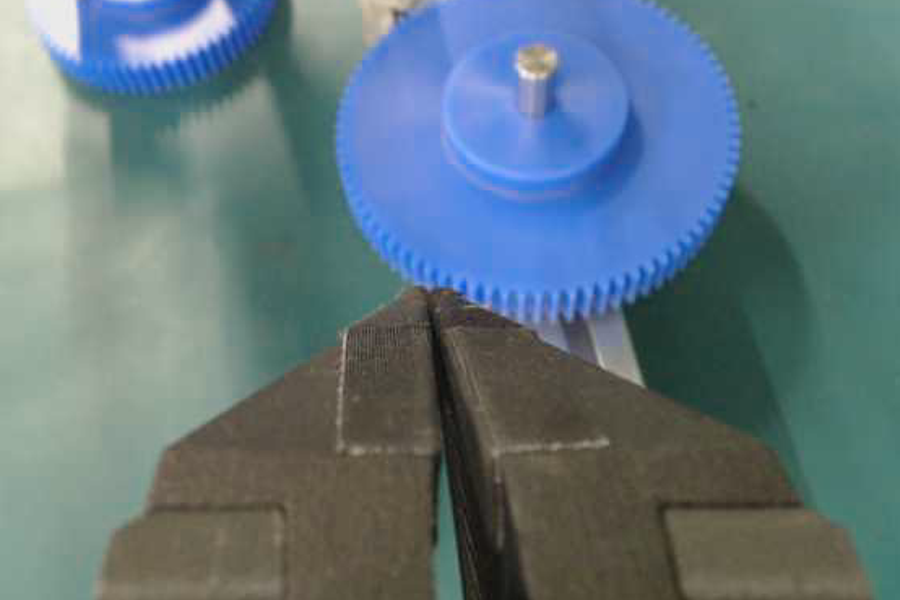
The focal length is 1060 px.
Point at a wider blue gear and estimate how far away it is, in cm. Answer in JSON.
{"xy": [567, 212], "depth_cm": 30.8}
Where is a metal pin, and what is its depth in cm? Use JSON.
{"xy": [535, 60], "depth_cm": 30.2}
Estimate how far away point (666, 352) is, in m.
0.339
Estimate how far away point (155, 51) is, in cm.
40.4
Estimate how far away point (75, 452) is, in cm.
34.2
